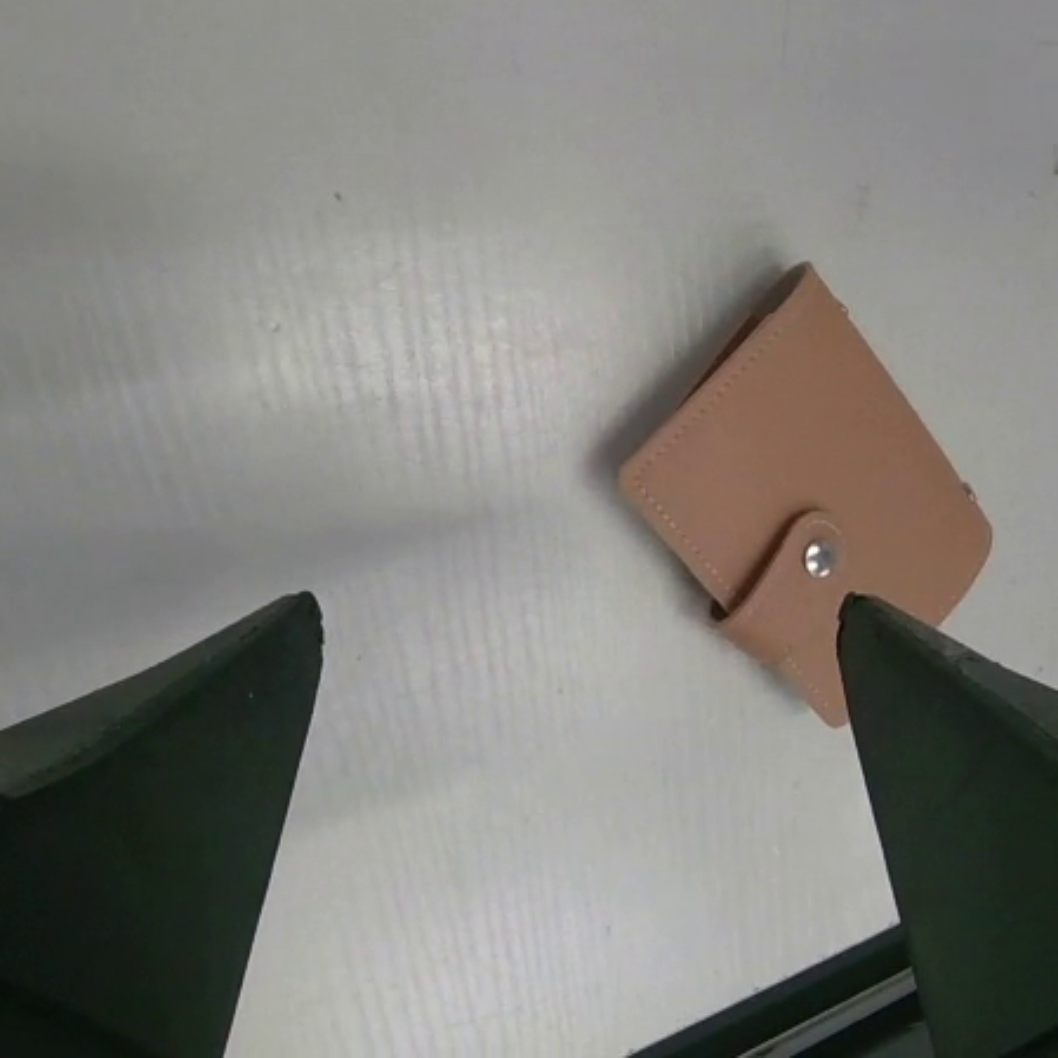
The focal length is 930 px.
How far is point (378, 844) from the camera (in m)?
0.217
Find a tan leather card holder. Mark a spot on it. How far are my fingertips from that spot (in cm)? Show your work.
Where the fingertips would meet: pixel (577, 614), depth ≈ 14.9 cm
Tan leather card holder: pixel (799, 486), depth ≈ 23.2 cm
Forward = object depth - fingertip depth = 23.2 - 14.9 = 8.3 cm
Right of the fingertips ≈ 5.5 cm
Down from the fingertips ≈ -2.2 cm
Total distance = √(forward² + right² + down²) = √(8.3² + 5.5² + (-2.2)²) = 10.2 cm
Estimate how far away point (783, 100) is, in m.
0.232
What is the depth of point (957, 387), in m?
0.272
